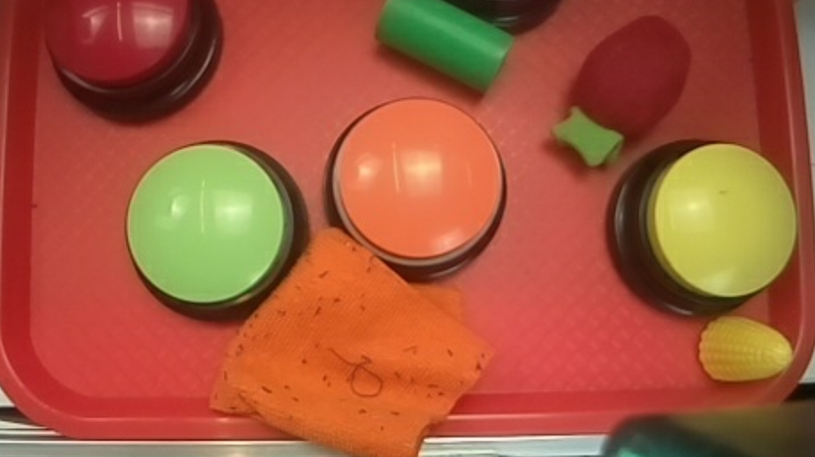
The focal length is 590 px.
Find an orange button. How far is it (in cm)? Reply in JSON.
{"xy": [419, 178], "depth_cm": 26.9}
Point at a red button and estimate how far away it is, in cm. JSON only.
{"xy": [118, 15], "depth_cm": 26.9}
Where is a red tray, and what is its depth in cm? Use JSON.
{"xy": [303, 43], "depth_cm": 29.8}
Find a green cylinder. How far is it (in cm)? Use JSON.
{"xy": [445, 36], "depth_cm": 27.3}
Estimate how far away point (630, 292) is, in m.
0.293
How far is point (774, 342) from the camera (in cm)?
27.4
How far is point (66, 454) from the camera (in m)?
0.291
